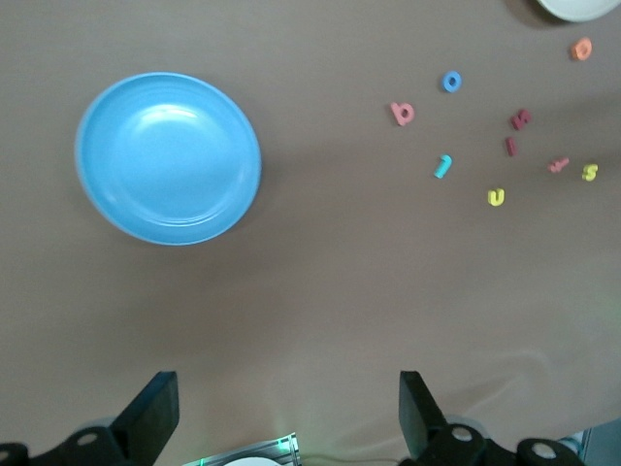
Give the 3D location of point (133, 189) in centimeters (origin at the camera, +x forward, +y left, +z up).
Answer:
(44.7, 21.5, 5.7)

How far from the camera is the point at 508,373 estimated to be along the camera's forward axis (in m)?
0.732

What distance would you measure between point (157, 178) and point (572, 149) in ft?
2.022

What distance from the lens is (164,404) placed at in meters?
0.136

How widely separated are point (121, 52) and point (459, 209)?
490mm

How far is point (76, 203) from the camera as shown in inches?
17.39

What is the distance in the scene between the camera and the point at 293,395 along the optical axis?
62.1cm

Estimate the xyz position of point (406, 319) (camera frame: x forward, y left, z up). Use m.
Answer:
(0.624, -0.154, -0.137)

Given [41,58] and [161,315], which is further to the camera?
[161,315]

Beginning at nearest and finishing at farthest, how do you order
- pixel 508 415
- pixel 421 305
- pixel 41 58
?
pixel 41 58
pixel 421 305
pixel 508 415

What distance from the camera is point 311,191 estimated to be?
50.8 centimetres

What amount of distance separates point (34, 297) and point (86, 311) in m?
0.061

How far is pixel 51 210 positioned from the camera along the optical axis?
43.8 cm

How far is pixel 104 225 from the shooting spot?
45.8 centimetres

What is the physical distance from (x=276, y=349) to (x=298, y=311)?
0.074m

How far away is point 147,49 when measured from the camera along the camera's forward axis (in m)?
0.407

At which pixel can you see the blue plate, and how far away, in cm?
[169, 157], 44.6 cm

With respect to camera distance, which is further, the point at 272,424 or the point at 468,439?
the point at 272,424
